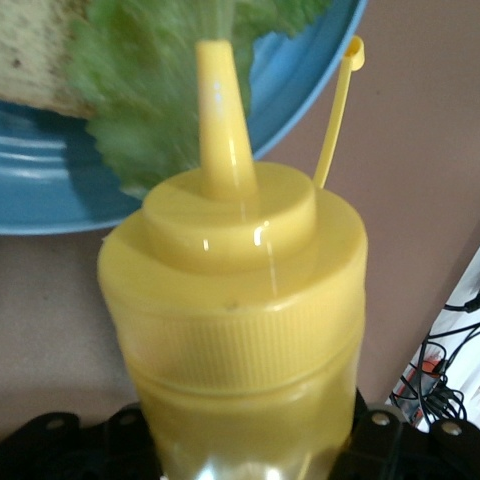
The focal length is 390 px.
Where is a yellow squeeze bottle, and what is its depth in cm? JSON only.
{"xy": [231, 280], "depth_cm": 6.8}
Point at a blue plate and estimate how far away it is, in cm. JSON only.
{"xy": [44, 182], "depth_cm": 12.6}
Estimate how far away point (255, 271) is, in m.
0.069
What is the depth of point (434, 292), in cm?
42.6
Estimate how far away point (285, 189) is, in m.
0.080
